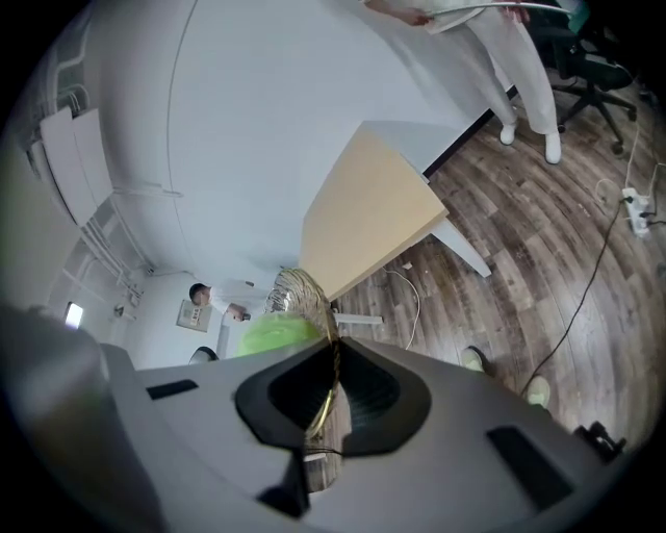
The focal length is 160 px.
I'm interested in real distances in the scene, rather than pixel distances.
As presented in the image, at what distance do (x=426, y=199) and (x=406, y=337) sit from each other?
1081 millimetres

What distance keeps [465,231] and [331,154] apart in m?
1.08

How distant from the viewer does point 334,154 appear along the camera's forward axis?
3.335 feet

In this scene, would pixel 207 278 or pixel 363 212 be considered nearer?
pixel 363 212

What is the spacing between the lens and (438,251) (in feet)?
3.35

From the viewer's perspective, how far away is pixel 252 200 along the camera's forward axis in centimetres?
127.8

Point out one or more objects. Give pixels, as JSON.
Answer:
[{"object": "cabbage", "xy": [273, 335]}]

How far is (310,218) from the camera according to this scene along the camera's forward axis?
1250mm

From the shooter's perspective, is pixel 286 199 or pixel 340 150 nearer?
pixel 340 150

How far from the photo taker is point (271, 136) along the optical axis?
86.2 cm

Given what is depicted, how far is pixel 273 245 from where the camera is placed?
5.924 ft

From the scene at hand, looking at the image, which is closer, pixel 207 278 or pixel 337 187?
pixel 337 187

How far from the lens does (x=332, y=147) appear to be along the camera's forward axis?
970 mm

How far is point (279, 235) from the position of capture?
1.69m

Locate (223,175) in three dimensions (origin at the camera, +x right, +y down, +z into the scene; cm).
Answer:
(-92.9, -73.7, 103.2)

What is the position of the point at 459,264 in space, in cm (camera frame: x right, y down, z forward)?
(80.4, 0.2, 87.0)

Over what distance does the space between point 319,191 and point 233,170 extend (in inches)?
28.85

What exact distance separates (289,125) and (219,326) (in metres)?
2.86
